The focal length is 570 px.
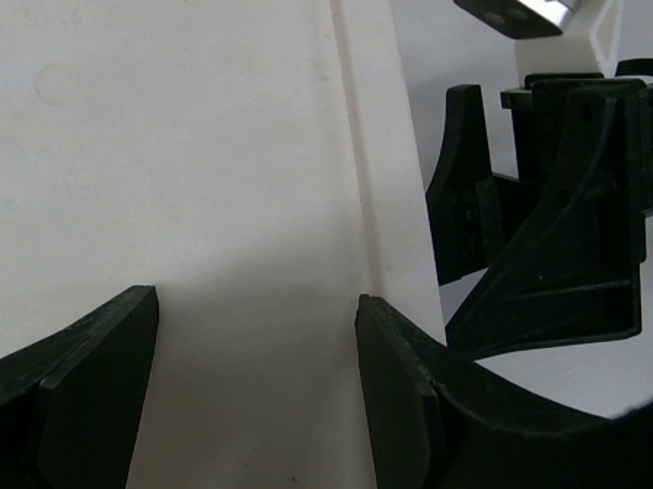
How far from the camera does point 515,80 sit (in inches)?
17.66

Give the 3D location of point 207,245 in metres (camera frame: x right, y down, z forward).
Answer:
(-0.032, 0.000, 0.154)

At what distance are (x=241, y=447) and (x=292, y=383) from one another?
2.1cm

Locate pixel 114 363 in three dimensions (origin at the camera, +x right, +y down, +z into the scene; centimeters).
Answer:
(-4.2, 2.4, 11.1)

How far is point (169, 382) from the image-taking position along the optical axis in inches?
5.76

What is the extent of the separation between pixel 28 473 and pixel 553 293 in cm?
20.2

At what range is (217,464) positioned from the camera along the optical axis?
0.144 metres

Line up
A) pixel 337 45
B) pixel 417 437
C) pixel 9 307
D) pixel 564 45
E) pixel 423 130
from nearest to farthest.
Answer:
pixel 417 437 → pixel 9 307 → pixel 337 45 → pixel 564 45 → pixel 423 130

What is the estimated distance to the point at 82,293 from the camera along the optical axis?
0.147 m

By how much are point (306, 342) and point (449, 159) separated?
176mm

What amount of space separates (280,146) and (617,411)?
35.7 cm

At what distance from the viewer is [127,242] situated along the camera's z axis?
0.151 meters

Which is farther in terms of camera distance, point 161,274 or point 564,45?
point 564,45

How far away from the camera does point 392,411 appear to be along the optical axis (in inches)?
4.13

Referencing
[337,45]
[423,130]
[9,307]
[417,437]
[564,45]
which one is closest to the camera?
[417,437]

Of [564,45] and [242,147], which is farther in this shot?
[564,45]

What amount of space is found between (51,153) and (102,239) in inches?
1.13

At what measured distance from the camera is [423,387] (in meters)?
0.087

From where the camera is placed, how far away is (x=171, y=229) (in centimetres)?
15.4

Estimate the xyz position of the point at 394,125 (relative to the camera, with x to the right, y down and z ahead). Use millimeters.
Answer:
(18, -33, 160)

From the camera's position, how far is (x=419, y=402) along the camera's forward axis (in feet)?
0.277

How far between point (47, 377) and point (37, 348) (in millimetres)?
16

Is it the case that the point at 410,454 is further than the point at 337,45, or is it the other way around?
the point at 337,45
